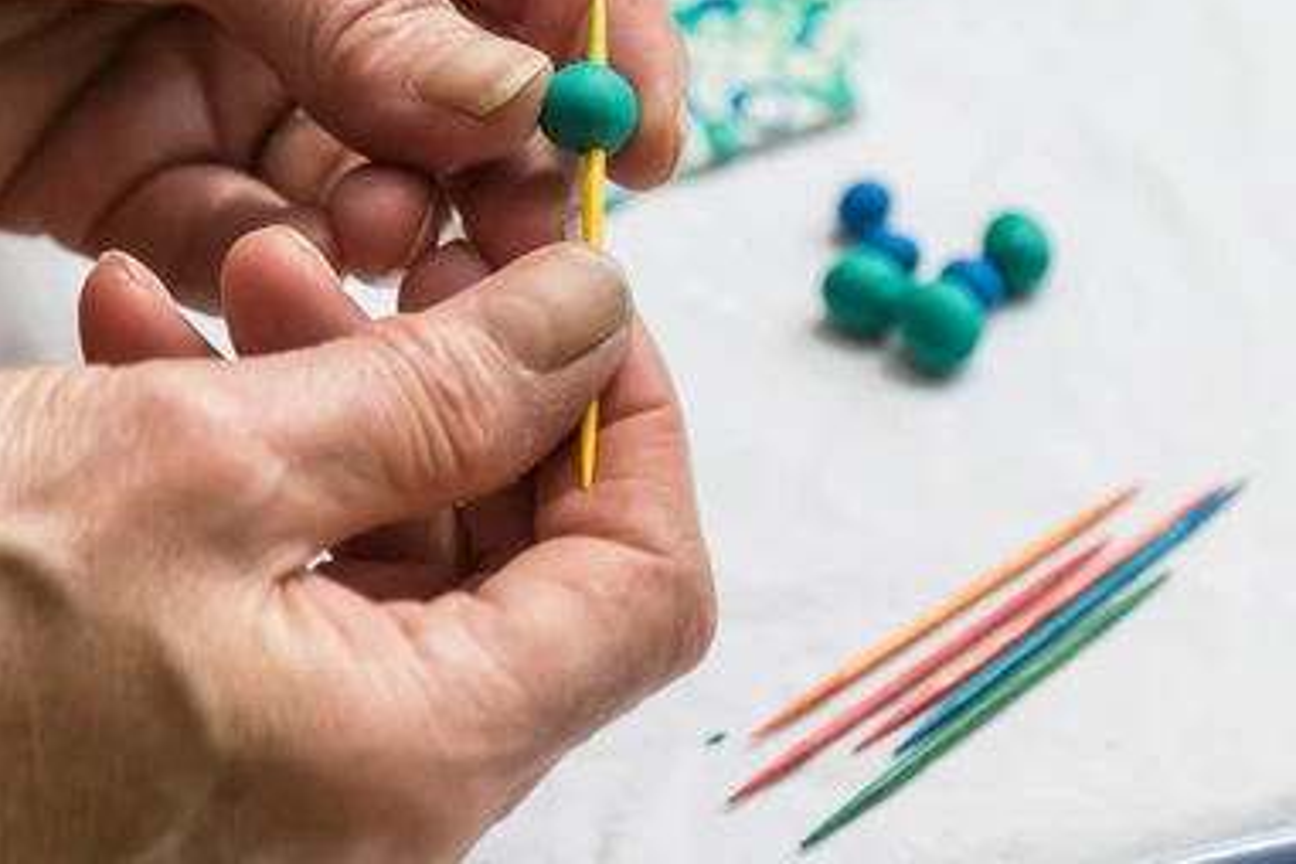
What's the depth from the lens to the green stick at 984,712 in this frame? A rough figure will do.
About 35 cm
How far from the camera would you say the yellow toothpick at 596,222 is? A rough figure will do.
About 31 cm
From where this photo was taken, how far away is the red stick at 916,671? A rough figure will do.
About 35 cm
